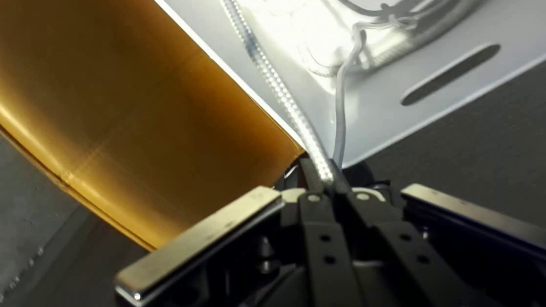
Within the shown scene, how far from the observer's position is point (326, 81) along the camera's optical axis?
503 millimetres

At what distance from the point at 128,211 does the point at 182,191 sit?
5.9cm

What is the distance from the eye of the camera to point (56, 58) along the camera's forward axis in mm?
325

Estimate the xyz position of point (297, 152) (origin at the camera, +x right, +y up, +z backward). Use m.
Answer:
(0.037, 0.002, -0.555)

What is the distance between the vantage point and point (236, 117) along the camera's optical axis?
47.5cm

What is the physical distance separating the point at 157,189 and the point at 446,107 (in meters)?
0.29

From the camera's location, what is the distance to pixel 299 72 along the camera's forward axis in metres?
0.49

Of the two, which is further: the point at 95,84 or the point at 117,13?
the point at 117,13

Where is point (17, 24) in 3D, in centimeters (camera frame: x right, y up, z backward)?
(-22.8, 11.5, -30.8)

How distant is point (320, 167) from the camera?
153mm

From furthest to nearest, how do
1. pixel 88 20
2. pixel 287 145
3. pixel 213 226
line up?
1. pixel 287 145
2. pixel 88 20
3. pixel 213 226

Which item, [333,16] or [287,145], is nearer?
[333,16]

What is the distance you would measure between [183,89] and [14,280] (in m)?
0.26

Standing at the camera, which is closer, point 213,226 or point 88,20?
point 213,226

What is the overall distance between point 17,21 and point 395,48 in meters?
0.41

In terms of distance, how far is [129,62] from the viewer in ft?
1.26

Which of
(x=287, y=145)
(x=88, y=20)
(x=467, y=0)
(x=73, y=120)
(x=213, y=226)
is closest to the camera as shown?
(x=213, y=226)

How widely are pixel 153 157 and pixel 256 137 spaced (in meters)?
0.16

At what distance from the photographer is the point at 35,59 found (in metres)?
0.31

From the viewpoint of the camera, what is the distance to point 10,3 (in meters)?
0.31

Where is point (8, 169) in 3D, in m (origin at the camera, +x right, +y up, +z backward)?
(-0.266, -0.016, -0.349)

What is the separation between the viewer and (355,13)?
450 mm

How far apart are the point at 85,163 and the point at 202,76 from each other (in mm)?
195
